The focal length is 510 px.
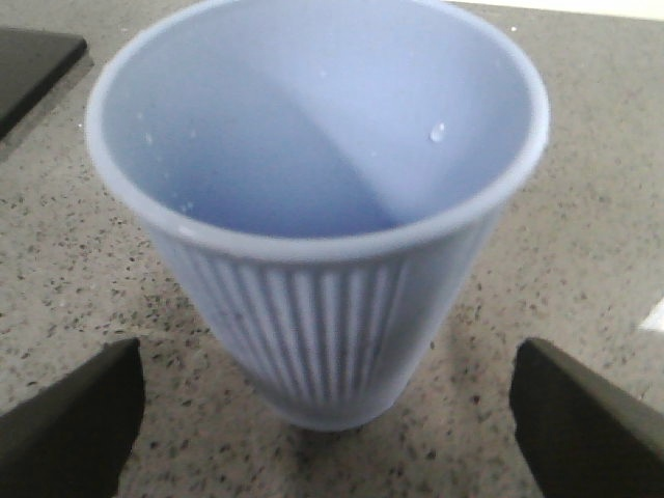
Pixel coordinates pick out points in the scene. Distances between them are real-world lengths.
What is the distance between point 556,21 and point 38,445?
1.184ft

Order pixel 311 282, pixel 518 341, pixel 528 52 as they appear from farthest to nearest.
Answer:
pixel 528 52, pixel 518 341, pixel 311 282

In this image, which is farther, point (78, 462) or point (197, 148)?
point (197, 148)

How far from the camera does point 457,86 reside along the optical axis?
11.6 cm

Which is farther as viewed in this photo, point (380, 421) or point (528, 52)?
point (528, 52)

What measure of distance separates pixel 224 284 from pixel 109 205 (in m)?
0.165

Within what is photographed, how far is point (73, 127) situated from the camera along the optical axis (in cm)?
26.2

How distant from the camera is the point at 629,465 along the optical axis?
68 mm

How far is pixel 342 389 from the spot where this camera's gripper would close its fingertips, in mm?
5

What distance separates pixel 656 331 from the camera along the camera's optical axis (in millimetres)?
183

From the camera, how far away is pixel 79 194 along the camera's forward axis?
9.06 inches

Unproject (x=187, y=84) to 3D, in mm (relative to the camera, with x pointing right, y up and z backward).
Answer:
(-32, 34, -115)

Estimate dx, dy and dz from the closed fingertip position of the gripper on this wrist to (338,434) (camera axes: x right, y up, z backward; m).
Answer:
(0.000, -0.029, -0.042)

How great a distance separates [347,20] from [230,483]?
13.1cm

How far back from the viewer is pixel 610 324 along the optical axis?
0.607 feet

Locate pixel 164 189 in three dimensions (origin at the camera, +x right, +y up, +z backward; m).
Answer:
(-0.036, 0.010, -0.111)

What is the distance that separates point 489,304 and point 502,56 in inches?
4.23

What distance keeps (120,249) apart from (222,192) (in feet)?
0.317

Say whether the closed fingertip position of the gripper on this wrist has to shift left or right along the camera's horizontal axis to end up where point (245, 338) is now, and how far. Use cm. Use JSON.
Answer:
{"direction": "left", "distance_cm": 1.9}

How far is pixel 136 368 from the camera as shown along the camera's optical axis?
9.8 cm

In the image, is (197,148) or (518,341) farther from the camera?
(518,341)

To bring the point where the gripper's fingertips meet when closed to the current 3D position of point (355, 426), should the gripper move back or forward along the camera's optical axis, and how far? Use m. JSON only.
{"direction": "forward", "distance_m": 0.043}

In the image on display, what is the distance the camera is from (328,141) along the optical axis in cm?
14.1

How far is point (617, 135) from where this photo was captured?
255mm

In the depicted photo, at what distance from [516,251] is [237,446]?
129 mm

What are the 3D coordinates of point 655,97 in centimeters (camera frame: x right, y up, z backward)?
(17.5, 7.5, -27.6)

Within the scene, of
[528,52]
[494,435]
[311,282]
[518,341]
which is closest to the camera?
[311,282]
